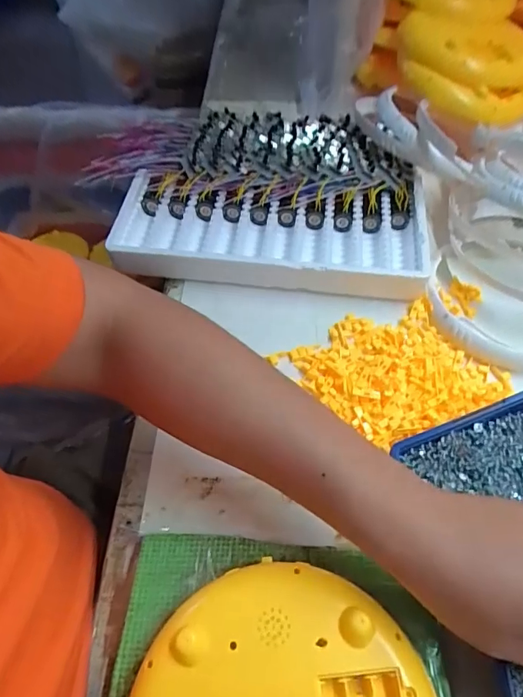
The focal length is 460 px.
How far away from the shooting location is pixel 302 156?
56.5cm

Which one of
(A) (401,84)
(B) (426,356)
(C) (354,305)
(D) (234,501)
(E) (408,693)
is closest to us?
(E) (408,693)

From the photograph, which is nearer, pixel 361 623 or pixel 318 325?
pixel 361 623

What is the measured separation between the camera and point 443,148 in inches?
19.88

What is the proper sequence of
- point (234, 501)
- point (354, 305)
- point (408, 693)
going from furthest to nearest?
point (354, 305) > point (234, 501) > point (408, 693)

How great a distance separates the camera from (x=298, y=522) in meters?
0.364

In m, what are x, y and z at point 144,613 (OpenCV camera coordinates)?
(-0.081, 0.185, 0.320)

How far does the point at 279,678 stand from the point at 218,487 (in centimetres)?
14.7

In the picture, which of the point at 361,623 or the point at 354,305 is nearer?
the point at 361,623

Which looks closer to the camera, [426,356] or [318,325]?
[426,356]

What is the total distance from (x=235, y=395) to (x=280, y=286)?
238 millimetres

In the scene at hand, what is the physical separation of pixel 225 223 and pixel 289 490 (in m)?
0.366

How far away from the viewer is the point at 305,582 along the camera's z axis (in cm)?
29.9

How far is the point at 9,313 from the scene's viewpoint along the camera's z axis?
0.235 meters

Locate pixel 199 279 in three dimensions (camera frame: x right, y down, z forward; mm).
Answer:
(-68, -76, 506)

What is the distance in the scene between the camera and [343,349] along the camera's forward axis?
0.456m

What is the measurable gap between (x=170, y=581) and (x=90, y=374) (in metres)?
0.161

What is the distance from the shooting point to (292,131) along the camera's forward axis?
0.579 meters

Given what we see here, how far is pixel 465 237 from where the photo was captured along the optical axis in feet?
1.745

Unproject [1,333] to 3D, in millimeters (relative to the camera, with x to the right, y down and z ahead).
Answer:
(-134, -8, 235)

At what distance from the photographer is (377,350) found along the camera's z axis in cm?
45.0

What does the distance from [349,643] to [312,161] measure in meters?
0.494

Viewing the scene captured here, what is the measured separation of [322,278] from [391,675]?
0.340m
